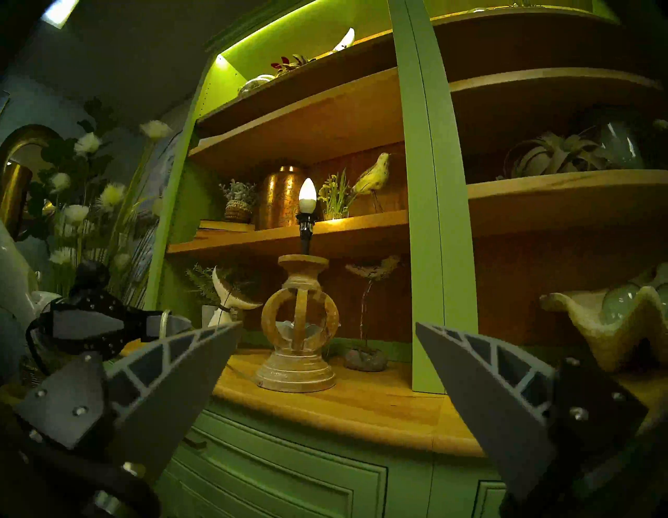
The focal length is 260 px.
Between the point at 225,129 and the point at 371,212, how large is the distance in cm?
71.2

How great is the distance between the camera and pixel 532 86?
0.43 metres

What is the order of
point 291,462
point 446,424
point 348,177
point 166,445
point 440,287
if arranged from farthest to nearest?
1. point 348,177
2. point 440,287
3. point 291,462
4. point 446,424
5. point 166,445

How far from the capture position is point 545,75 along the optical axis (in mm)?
403

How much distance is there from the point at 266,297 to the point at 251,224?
268 mm

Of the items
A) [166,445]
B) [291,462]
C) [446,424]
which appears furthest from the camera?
[291,462]

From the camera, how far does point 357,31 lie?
3.115 feet

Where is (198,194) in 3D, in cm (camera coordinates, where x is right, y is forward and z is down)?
(-52.2, 97.2, -24.8)

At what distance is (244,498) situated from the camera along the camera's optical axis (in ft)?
1.09

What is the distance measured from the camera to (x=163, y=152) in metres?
1.58

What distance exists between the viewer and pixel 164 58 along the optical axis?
1.42 meters

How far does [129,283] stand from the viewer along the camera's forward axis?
1.13 m

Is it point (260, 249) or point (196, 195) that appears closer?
point (260, 249)

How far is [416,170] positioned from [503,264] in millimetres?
347

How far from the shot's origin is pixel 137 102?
5.785ft

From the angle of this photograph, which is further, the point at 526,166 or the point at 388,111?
the point at 388,111

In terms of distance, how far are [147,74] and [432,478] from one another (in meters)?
2.49

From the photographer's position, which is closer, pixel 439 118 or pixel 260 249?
pixel 439 118

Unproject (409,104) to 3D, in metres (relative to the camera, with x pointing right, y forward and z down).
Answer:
(0.170, 0.508, -0.323)

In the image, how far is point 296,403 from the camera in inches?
12.81

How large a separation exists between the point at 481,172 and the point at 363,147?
0.38 m

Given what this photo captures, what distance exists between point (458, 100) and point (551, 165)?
0.24 meters

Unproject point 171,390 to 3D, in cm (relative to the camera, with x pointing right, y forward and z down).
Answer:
(-4.5, 6.6, 3.8)
